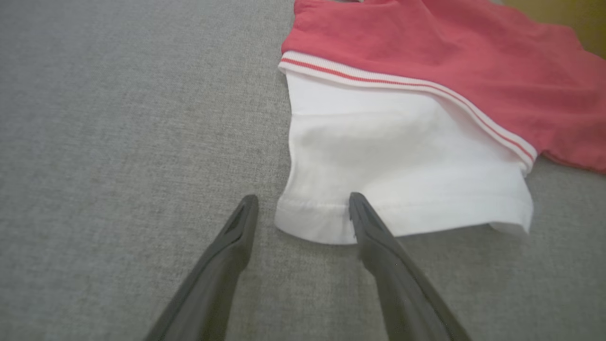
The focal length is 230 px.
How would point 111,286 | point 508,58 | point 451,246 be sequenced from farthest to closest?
point 508,58, point 451,246, point 111,286

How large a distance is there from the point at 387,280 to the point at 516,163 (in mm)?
112

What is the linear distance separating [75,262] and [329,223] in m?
0.101

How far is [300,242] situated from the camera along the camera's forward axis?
10.0 cm

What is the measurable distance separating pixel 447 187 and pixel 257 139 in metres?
0.097

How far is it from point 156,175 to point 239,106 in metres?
0.055

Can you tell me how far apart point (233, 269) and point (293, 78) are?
0.369ft

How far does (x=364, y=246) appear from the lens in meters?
0.082

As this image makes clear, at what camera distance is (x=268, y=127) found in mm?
123

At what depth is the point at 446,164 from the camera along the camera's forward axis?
0.119m

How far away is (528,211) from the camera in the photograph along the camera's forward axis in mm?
104

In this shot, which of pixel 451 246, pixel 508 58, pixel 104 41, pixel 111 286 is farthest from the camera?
pixel 508 58

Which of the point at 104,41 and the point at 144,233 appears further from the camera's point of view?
the point at 104,41

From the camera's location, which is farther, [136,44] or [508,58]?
[508,58]

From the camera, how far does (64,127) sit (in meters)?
0.107

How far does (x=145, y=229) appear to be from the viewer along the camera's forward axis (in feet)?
0.305

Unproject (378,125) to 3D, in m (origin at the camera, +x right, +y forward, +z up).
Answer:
(0.037, 0.113, 0.027)

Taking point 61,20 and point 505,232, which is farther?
point 61,20

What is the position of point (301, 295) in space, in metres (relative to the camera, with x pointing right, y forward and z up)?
(0.000, 0.092, -0.046)

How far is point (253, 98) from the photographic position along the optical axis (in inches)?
5.17

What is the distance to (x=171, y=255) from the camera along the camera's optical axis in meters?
0.091

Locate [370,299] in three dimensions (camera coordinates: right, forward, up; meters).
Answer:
(0.028, 0.095, -0.049)

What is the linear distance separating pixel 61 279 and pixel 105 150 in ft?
0.183
